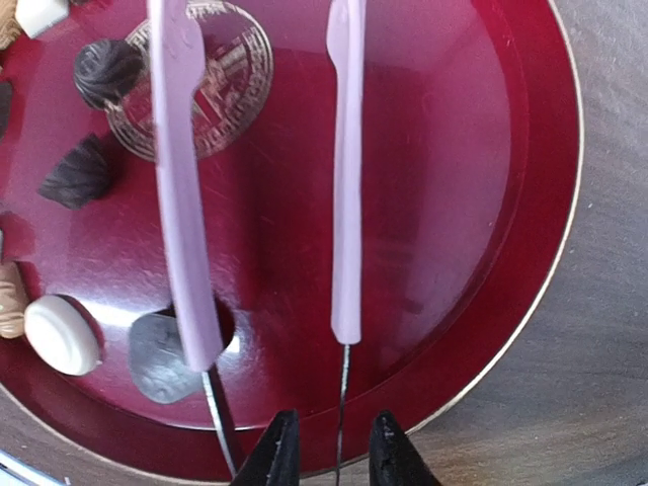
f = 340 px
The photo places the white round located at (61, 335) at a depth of 0.102m.
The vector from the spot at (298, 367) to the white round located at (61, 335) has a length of 0.095m.
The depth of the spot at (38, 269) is 0.112m.
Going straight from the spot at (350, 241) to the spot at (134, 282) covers 0.083m.
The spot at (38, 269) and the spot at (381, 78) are 0.163m apart.
